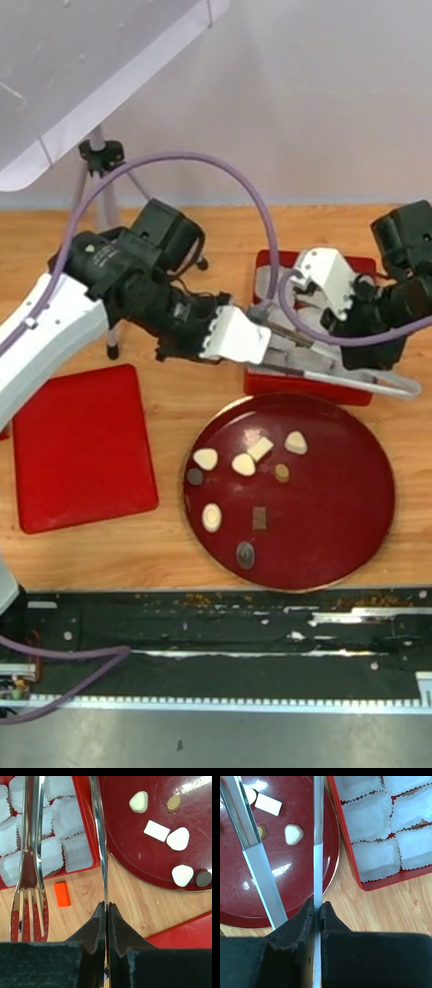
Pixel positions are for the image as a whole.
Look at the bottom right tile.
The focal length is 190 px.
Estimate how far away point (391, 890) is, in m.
0.356
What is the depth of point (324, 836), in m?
0.319
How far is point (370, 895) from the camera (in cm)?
35.8
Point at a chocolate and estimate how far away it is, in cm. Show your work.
Pixel: (294, 835)
Edges: (294, 824), (294, 844)
Size in pixels = 844 - 824 = 20 px
Actual size: about 3.1 cm
Depth = focal length * actual size / size in pixels = 190 * 3.1 / 20 = 29.4 cm
